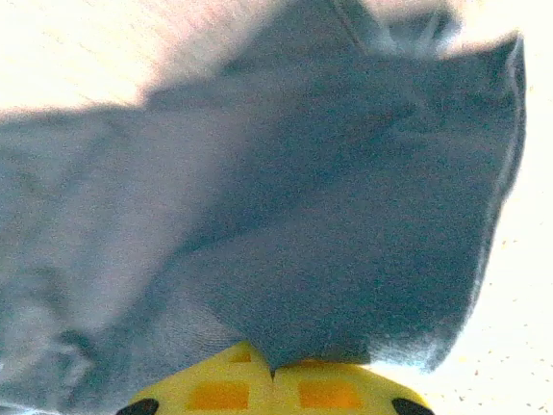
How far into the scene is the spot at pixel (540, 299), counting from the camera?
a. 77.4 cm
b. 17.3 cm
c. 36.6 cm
b.

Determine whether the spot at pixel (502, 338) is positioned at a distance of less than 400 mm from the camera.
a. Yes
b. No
a.

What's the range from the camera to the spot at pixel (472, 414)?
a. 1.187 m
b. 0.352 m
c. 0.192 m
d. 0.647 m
c.

